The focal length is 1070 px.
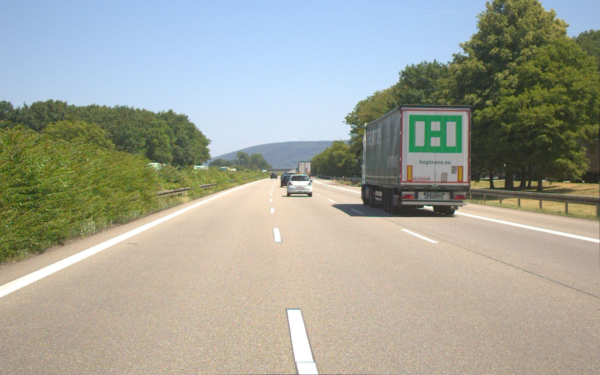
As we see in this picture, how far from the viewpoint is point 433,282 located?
15073 millimetres

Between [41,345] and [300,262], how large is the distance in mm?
8956

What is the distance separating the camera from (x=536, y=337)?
10.1 m

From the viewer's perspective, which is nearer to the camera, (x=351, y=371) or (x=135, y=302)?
(x=351, y=371)

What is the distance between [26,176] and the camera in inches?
746

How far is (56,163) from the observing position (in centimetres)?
2248

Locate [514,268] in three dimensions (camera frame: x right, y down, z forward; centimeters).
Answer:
(355, 138, 1758)

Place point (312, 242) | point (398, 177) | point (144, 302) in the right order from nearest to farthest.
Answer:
point (144, 302) → point (312, 242) → point (398, 177)

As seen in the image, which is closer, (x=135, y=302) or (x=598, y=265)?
(x=135, y=302)

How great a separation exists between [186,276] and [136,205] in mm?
17326

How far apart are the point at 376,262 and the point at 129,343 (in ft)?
29.9

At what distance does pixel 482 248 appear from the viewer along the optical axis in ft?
73.0

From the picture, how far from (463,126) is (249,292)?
81.1ft

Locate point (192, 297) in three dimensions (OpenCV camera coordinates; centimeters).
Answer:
(-129, 139, 1311)

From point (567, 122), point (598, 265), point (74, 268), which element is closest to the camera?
point (74, 268)

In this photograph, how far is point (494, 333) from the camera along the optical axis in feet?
34.1

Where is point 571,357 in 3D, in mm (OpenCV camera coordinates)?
(2303, 1457, 9022)

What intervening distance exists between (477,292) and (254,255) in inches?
256

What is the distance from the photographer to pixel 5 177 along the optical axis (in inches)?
748

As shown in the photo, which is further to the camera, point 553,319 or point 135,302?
point 135,302

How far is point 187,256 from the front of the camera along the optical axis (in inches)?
766

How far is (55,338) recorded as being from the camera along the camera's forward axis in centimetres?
986

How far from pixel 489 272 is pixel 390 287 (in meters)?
2.90
